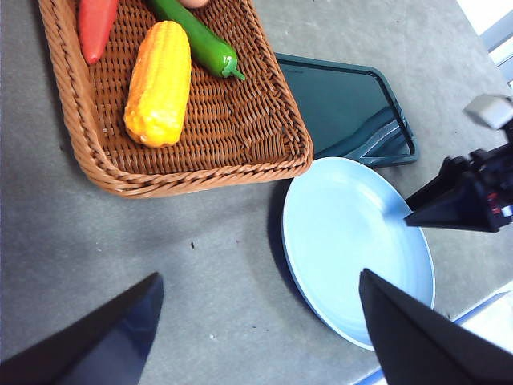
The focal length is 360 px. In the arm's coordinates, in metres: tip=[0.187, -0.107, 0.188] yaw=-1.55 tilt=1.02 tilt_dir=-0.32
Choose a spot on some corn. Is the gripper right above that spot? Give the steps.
Corn: pixel (159, 85)
Going straight down, the gripper lands at: (146, 358)
Gap right in the picture ≈ -0.036 m (measured in the arm's xy plane; from this camera angle, the point appears right of the landing spot)
Gap up in the picture ≈ 0.179 m
Picture right, in the arm's axes = (cos(yaw), sin(yaw)) = (cos(-1.55), sin(-1.55)) = (0.021, -1.000)
Picture up, in the arm's axes = (-sin(yaw), cos(yaw)) = (1.000, 0.021)
Move = gap right * picture right + gap up * picture up = -0.036 * (0.021, -1.000) + 0.179 * (1.000, 0.021) = (0.178, 0.040) m
Target = tip + move = (0.187, -0.107) + (0.178, 0.040) = (0.365, -0.067) m
Distance to move = sqrt(0.178^2 + 0.040^2) = 0.182 m
Lined up (within 0.02 m)? 0.182 >= 0.02, so no
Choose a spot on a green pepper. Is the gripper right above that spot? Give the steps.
Green pepper: pixel (197, 36)
Going straight down, the gripper lands at: (146, 358)
Gap right in the picture ≈ -0.010 m (measured in the arm's xy plane; from this camera angle, the point appears right of the landing spot)
Gap up in the picture ≈ 0.277 m
Picture right, in the arm's axes = (cos(yaw), sin(yaw)) = (cos(-1.55), sin(-1.55)) = (0.021, -1.000)
Picture up, in the arm's axes = (-sin(yaw), cos(yaw)) = (1.000, 0.021)
Move = gap right * picture right + gap up * picture up = -0.010 * (0.021, -1.000) + 0.277 * (1.000, 0.021) = (0.277, 0.016) m
Target = tip + move = (0.187, -0.107) + (0.277, 0.016) = (0.464, -0.091) m
Distance to move = sqrt(0.277^2 + 0.016^2) = 0.277 m
Lined up (within 0.02 m)? 0.277 >= 0.02, so no
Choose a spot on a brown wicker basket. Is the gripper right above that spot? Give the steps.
Brown wicker basket: pixel (200, 172)
Going straight down, the gripper lands at: (146, 358)
Gap right in the picture ≈ 0.003 m
Gap up in the picture ≈ 0.112 m
Picture right, in the arm's axes = (cos(yaw), sin(yaw)) = (cos(-1.55), sin(-1.55)) = (0.021, -1.000)
Picture up, in the arm's axes = (-sin(yaw), cos(yaw)) = (1.000, 0.021)
Move = gap right * picture right + gap up * picture up = 0.003 * (0.021, -1.000) + 0.112 * (1.000, 0.021) = (0.112, -0.001) m
Target = tip + move = (0.187, -0.107) + (0.112, -0.001) = (0.299, -0.108) m
Distance to move = sqrt(0.112^2 + (-0.001)^2) = 0.112 m
Lined up (within 0.02 m)? 0.112 >= 0.02, so no
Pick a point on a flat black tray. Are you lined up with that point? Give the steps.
Flat black tray: pixel (345, 112)
Going straight down, the gripper lands at: (146, 358)
Gap right in the picture ≈ 0.209 m
Gap up in the picture ≈ 0.316 m
Picture right, in the arm's axes = (cos(yaw), sin(yaw)) = (cos(-1.55), sin(-1.55)) = (0.021, -1.000)
Picture up, in the arm's axes = (-sin(yaw), cos(yaw)) = (1.000, 0.021)
Move = gap right * picture right + gap up * picture up = 0.209 * (0.021, -1.000) + 0.316 * (1.000, 0.021) = (0.320, -0.202) m
Target = tip + move = (0.187, -0.107) + (0.320, -0.202) = (0.507, -0.309) m
Distance to move = sqrt(0.320^2 + (-0.202)^2) = 0.378 m
Lined up (within 0.02 m)? 0.378 >= 0.02, so no
